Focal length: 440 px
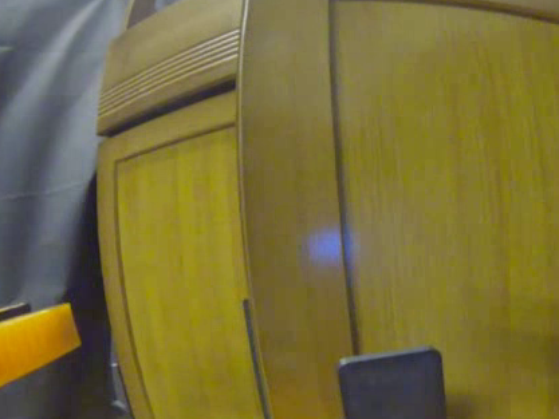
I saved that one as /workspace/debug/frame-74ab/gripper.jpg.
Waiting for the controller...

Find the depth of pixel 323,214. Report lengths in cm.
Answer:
17.2 cm from the camera.
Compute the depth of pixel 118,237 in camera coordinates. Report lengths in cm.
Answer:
43.6 cm, roughly.
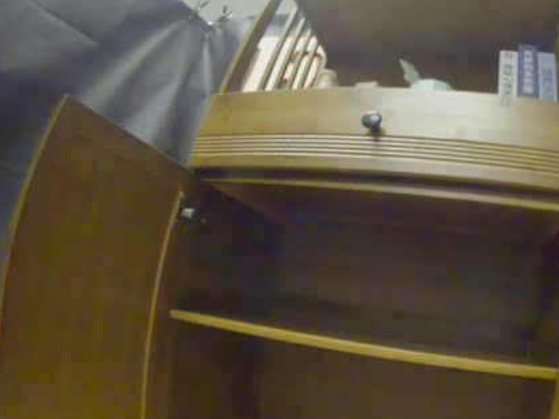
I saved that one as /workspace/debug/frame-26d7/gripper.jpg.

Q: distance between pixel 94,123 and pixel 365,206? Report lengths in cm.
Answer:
Around 41.2 cm.
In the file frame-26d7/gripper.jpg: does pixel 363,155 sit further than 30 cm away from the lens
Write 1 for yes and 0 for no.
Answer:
1
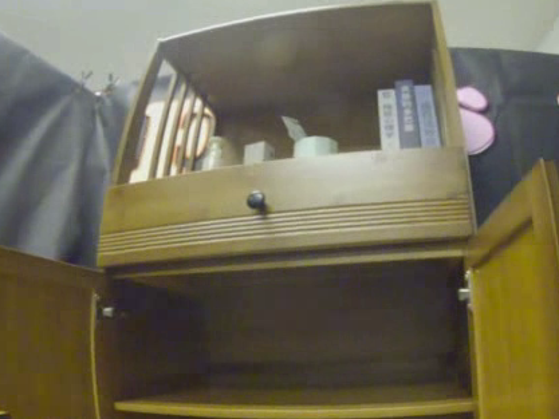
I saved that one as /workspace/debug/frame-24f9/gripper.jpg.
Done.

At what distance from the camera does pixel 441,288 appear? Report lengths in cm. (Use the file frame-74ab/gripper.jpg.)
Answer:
About 16.4 cm.
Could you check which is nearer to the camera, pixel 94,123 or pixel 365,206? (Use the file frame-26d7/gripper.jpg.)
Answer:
I'd say pixel 94,123.
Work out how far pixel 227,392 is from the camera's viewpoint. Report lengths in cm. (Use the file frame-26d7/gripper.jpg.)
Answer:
Approximately 74.2 cm.
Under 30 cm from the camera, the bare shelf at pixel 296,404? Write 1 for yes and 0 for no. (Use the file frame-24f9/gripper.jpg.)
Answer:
0
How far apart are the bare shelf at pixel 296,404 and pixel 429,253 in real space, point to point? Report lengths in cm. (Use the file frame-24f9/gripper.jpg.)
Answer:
About 29.9 cm apart.
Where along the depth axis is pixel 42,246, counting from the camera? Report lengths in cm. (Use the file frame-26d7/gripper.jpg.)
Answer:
Estimated at 41.6 cm.
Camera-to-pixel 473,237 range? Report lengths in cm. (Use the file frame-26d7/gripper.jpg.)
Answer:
Approximately 76.0 cm.
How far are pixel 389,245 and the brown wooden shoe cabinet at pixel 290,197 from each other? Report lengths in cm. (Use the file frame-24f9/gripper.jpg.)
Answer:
It comes to 15.6 cm.
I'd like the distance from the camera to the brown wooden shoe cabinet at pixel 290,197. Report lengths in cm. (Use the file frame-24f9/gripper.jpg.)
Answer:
It's roughly 59.4 cm from the lens.
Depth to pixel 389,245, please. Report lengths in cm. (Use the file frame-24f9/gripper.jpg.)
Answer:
It's about 53.9 cm away.
